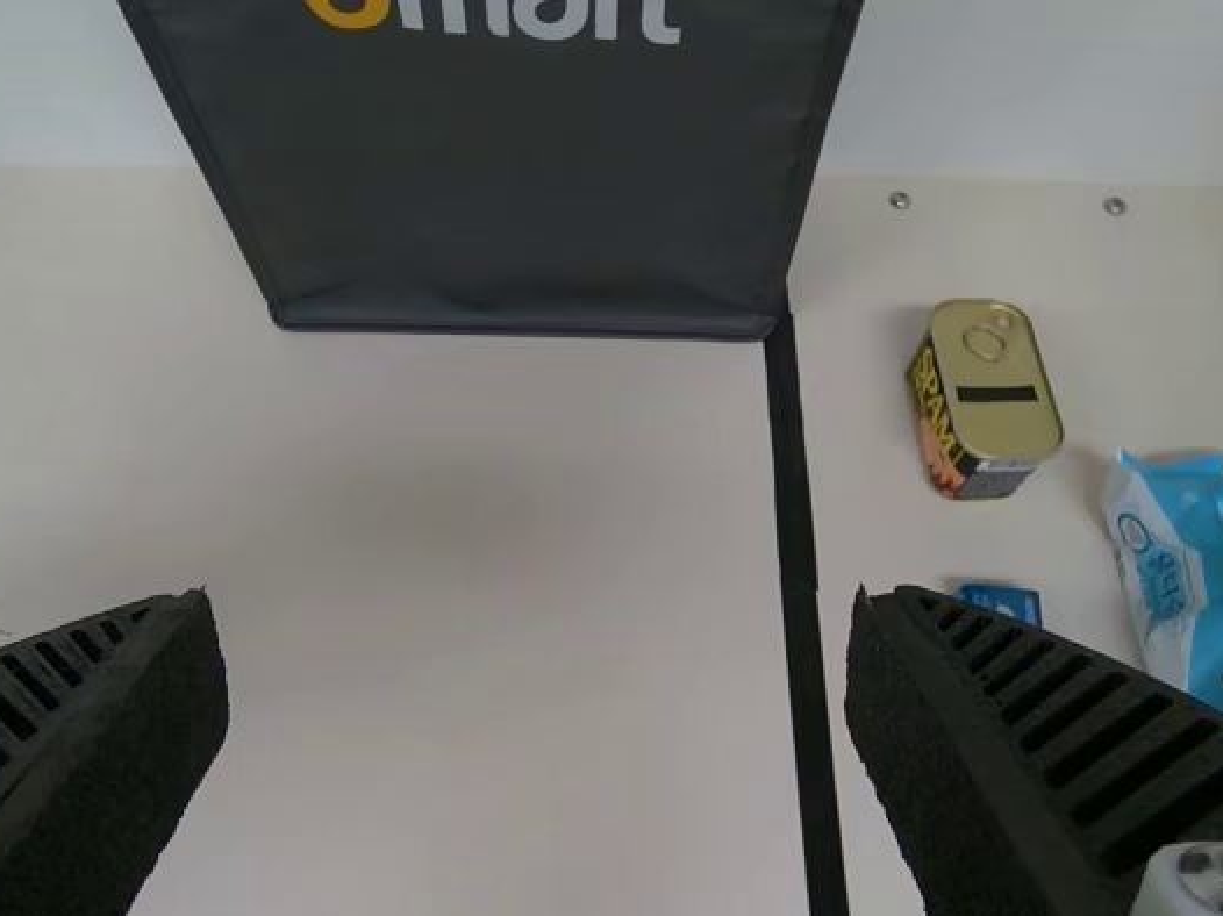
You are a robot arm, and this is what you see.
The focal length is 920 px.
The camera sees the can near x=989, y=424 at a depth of 46 centimeters.
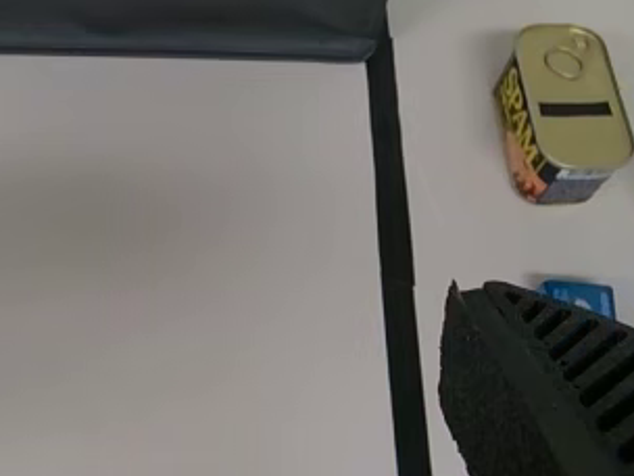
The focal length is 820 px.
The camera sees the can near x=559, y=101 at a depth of 47 centimeters.
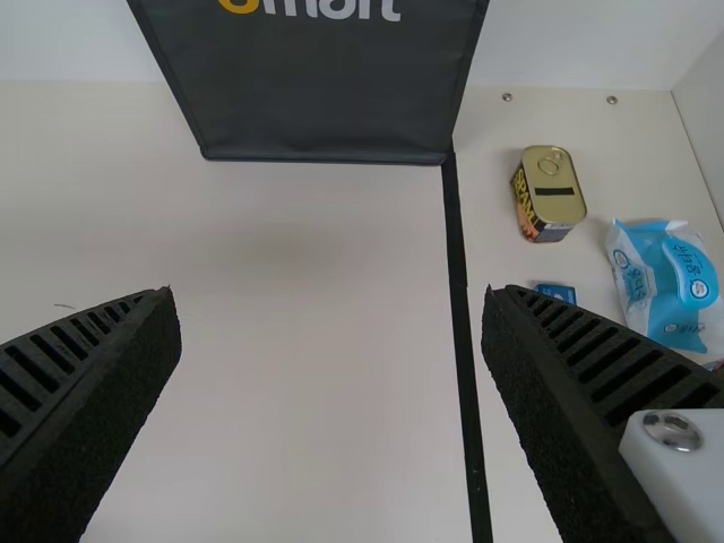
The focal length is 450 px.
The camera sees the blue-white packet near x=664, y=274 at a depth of 42 centimeters.
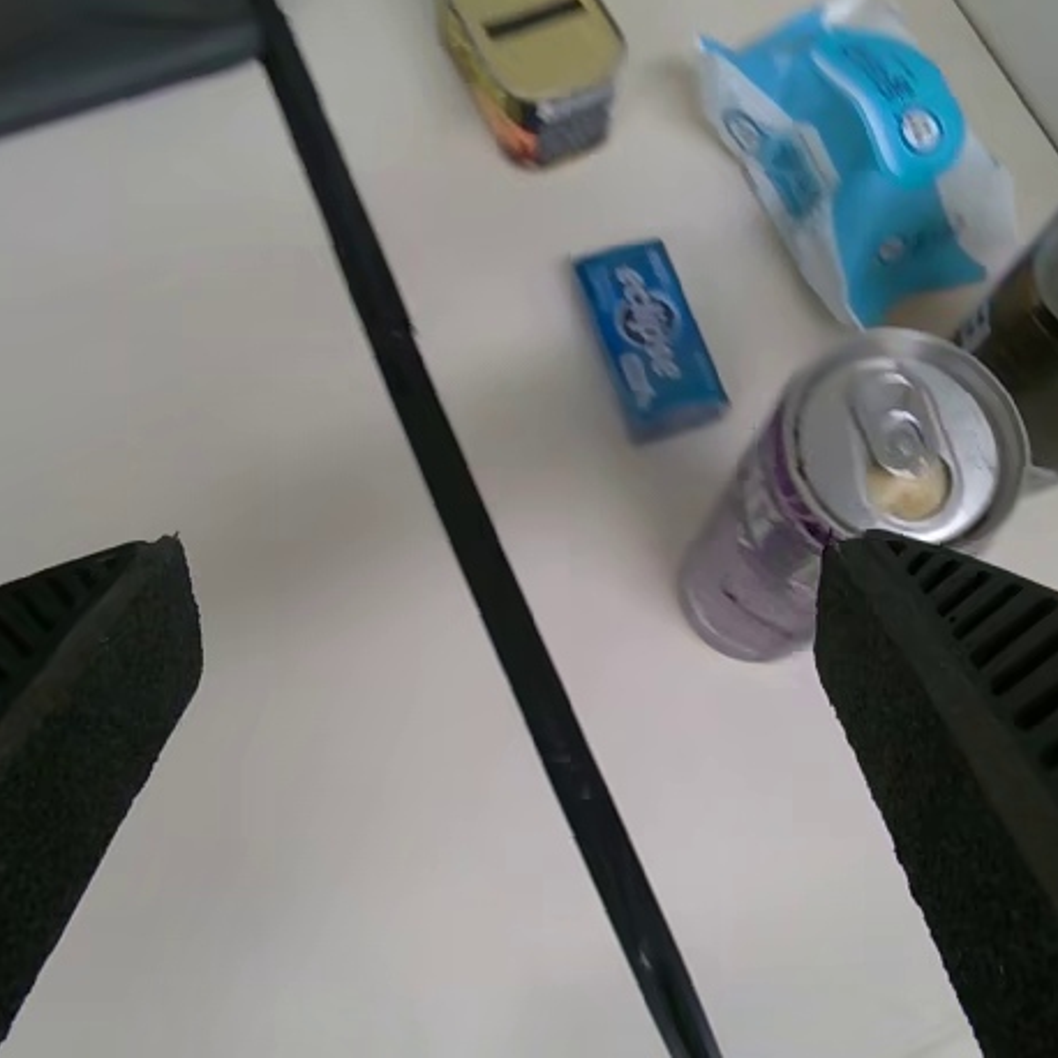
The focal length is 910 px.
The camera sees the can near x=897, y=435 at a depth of 20 centimeters.
